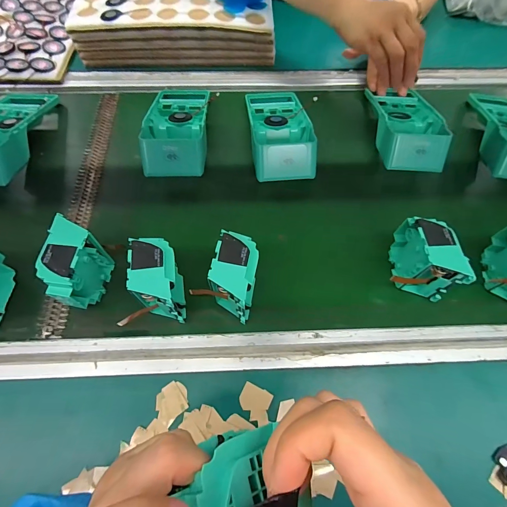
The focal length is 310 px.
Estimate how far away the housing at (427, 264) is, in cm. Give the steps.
Edges: (390, 277), (476, 277)
Real size ≈ 9.4 cm
Size in the image = 476 − 390 = 86 px
Depth = focal length × real size ÷ size in the image = 310 × 9.4 ÷ 86 = 33.9 cm
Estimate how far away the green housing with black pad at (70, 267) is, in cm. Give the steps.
Edges: (88, 230), (54, 299)
Real size ≈ 8.1 cm
Size in the image = √((88 − 54)² + (299 − 230)²) = 77 px
Depth = focal length × real size ÷ size in the image = 310 × 8.1 ÷ 77 = 32.6 cm
